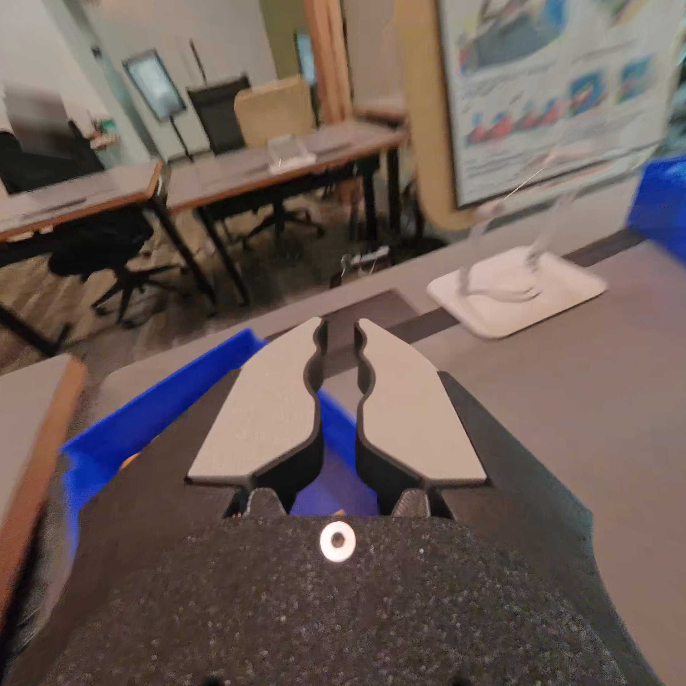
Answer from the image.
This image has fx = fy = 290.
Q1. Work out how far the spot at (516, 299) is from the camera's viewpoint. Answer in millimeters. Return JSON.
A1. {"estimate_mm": 445}

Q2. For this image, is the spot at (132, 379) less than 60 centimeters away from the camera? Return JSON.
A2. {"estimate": true}

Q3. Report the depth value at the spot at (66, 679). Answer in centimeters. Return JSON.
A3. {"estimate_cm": 3.6}

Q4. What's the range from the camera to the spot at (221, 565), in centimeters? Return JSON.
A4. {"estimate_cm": 4.6}

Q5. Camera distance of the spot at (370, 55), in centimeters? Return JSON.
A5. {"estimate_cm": 452.4}

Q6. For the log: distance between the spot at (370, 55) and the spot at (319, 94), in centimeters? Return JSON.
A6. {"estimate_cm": 351.4}

